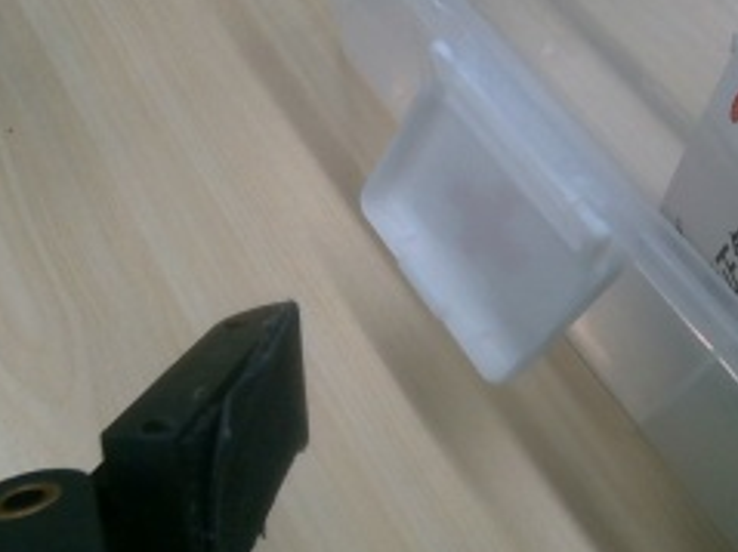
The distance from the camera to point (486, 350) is 7 inches.
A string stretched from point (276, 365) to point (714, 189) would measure 6 inches.
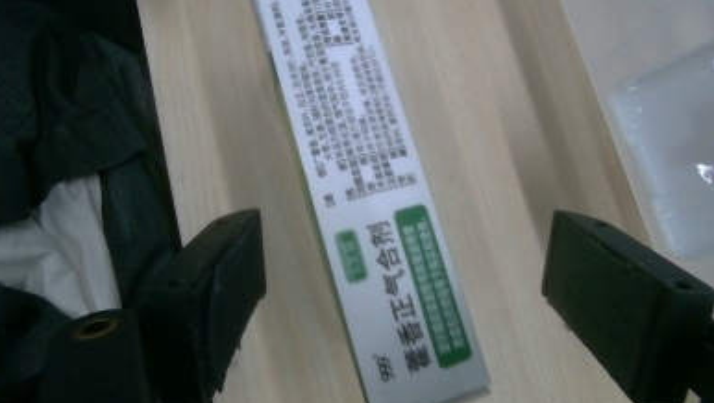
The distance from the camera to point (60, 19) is 11 inches.
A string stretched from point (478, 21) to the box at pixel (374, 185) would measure 6 inches.
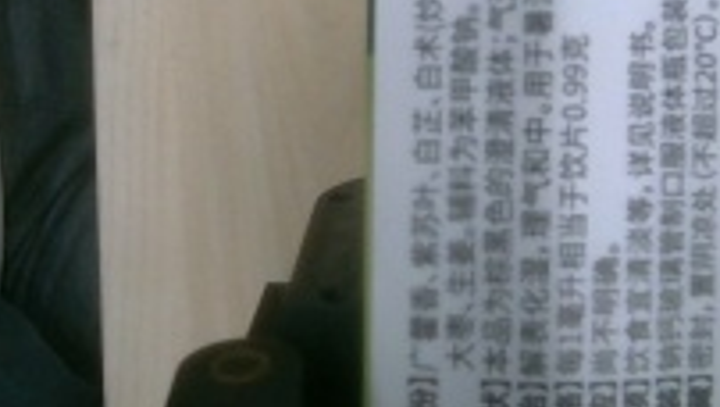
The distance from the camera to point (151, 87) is 8 inches.
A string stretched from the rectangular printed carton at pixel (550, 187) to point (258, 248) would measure 6 inches.
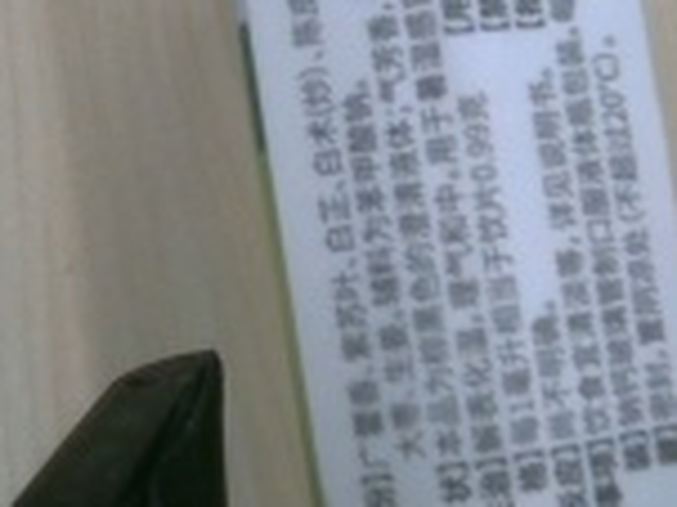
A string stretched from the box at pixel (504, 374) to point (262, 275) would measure 4 inches.
